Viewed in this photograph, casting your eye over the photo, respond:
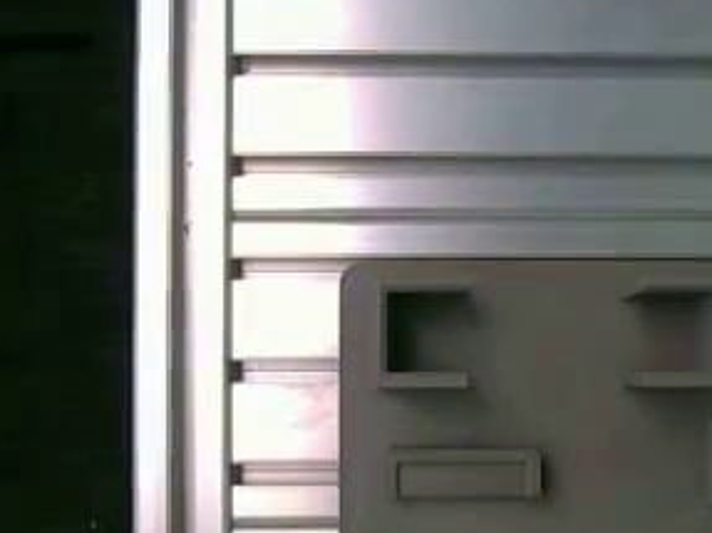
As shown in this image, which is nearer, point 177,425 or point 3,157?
point 177,425

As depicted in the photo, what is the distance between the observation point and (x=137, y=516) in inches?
14.98

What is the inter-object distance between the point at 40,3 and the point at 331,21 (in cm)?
98.5

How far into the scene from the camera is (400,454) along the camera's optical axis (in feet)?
1.177

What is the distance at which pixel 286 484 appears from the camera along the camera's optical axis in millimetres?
380

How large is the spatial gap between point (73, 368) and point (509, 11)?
968 millimetres

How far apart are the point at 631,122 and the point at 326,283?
135 millimetres

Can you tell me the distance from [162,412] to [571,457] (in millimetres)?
158

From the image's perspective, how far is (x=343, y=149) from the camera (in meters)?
0.390

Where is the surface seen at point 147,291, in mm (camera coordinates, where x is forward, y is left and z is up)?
(389, 79, -10)

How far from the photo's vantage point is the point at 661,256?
37.7 cm

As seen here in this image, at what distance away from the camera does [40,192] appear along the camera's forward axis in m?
1.262

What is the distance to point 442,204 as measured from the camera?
1.267ft

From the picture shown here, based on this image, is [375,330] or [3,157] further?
[3,157]

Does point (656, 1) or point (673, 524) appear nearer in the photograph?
point (673, 524)

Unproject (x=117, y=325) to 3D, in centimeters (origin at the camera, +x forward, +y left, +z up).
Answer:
(123.8, 28.9, -7.5)

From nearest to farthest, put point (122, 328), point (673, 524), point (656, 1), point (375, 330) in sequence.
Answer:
point (375, 330) < point (673, 524) < point (656, 1) < point (122, 328)

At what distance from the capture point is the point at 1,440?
1.241m

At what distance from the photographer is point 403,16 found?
1.292 ft

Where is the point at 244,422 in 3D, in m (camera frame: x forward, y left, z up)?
(0.383, 0.043, -0.061)

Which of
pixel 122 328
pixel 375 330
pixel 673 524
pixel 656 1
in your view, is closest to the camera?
pixel 375 330

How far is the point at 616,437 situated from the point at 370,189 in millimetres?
135

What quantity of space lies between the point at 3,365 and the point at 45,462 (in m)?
0.130
